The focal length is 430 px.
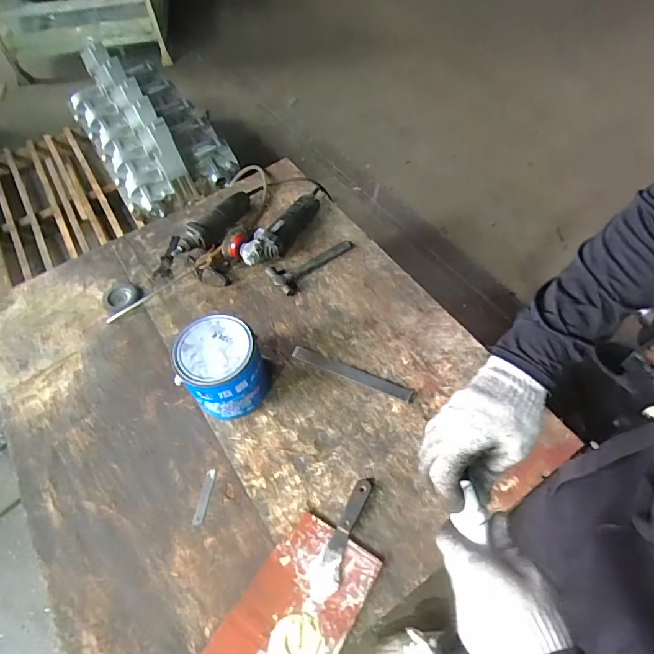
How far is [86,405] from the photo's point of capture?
937 mm

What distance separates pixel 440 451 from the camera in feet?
1.268

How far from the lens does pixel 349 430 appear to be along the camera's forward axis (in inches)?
34.11

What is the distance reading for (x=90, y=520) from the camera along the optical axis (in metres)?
0.791

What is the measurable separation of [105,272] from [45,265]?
88.1 cm

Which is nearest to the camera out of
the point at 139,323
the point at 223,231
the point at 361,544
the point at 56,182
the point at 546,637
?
the point at 546,637

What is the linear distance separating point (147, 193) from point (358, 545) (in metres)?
1.596

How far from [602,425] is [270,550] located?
853mm

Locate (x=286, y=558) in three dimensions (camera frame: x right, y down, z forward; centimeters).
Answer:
(-6.9, 39.4, 73.7)

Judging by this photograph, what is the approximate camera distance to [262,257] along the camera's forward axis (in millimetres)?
1103

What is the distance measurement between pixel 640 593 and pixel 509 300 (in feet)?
4.002

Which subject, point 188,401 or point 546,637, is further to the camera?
point 188,401

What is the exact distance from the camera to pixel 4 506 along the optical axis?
1.312 metres

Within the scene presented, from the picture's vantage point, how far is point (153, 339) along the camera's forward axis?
103.2 cm

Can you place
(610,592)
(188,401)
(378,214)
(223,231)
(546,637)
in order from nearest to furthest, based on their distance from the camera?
(546,637)
(610,592)
(188,401)
(223,231)
(378,214)

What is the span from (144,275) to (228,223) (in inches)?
10.38

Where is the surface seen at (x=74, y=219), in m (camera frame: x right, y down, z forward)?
(-1.147, -0.486, 1.968)

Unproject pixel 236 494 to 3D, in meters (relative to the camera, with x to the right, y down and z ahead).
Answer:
(-0.169, 0.311, 0.807)

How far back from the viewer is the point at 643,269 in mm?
371

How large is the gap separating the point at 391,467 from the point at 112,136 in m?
2.072

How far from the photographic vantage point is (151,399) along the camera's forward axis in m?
0.928

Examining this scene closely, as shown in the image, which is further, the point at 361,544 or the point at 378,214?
the point at 378,214
